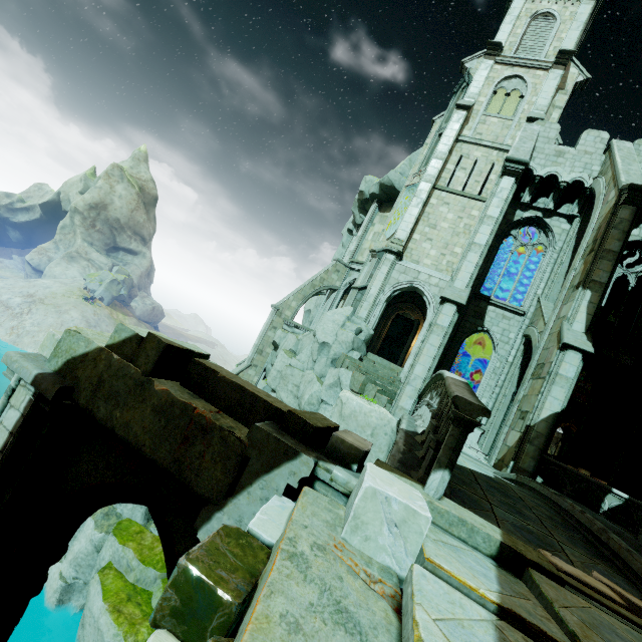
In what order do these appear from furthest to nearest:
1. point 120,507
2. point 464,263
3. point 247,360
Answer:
point 247,360 → point 120,507 → point 464,263

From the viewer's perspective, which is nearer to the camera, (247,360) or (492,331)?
(492,331)

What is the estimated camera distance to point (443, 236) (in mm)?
19094

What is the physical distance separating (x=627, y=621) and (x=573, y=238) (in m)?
18.7

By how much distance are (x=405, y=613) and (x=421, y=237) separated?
19.8 meters

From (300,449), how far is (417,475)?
1616 millimetres

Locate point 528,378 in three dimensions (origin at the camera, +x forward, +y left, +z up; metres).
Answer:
(12.83, -8.28, -2.31)

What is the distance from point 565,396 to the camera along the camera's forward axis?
1065 cm

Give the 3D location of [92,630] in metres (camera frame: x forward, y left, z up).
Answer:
(11.55, 8.21, -11.14)

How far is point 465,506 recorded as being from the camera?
4340mm

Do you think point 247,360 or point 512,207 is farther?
point 247,360

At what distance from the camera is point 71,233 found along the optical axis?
169 feet

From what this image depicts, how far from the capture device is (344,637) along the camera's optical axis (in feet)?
4.92

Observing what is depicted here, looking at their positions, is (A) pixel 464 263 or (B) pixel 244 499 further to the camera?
(A) pixel 464 263

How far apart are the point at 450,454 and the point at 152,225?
6945 centimetres

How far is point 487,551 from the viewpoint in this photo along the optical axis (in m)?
2.76

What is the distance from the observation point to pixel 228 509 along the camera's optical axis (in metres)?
3.11

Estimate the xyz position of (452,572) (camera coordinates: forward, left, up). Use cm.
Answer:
(197, -81, -154)

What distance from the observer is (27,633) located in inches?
484

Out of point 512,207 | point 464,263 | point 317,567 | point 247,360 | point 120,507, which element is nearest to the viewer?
point 317,567

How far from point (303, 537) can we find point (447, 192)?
69.8 feet

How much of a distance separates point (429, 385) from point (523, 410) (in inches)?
201

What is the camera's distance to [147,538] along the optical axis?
46.2 ft
